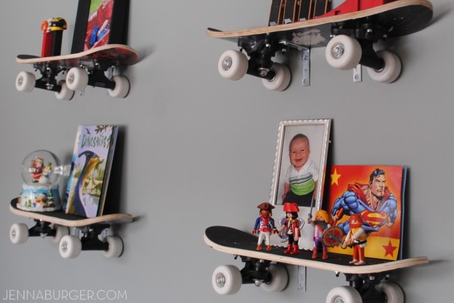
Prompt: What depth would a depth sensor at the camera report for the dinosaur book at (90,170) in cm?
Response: 188 cm.

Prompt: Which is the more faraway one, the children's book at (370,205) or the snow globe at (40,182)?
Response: The snow globe.

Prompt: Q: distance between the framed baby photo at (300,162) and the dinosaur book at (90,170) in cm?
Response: 58 cm.

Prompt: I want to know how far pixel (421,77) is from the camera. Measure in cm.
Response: 136 cm.

